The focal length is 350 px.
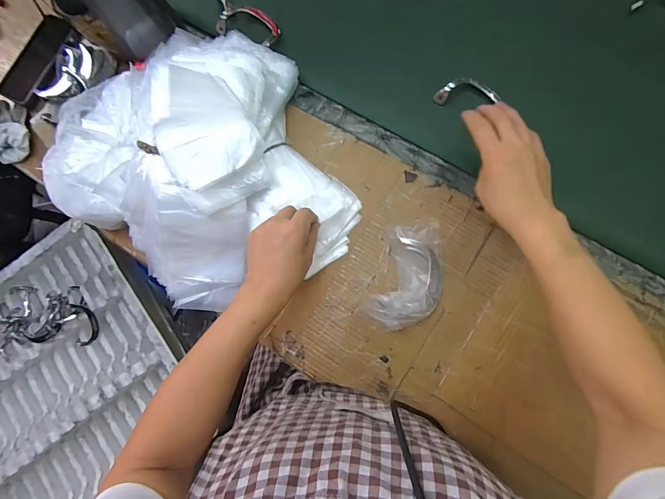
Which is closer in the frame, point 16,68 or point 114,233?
point 114,233

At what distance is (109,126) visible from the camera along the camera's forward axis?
459mm

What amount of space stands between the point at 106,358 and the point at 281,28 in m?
0.714

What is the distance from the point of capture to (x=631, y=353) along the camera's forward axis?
0.301 metres

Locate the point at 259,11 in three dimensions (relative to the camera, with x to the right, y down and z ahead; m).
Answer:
(-0.117, -0.383, 0.557)

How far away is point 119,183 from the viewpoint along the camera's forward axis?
1.441 ft

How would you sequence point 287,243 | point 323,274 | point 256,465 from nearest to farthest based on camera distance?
point 256,465, point 287,243, point 323,274

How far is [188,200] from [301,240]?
0.148 metres

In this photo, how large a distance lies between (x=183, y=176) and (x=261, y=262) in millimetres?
142

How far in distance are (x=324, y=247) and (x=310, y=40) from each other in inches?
13.65

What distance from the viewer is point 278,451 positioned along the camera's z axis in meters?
0.264

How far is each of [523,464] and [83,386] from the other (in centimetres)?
78.9

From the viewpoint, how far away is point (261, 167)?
17.27 inches

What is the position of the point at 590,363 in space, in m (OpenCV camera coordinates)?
(0.243, 0.108, 0.327)

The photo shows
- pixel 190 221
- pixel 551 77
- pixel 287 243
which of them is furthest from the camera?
pixel 551 77

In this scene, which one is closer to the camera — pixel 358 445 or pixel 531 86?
pixel 358 445

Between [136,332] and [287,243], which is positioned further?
[136,332]

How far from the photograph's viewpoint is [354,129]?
20.32 inches

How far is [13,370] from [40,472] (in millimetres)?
215

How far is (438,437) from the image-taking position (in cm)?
30.0

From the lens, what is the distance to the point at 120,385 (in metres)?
0.685

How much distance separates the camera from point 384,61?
1.925 ft

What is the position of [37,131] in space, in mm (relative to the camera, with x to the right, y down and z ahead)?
(-457, -183, 536)
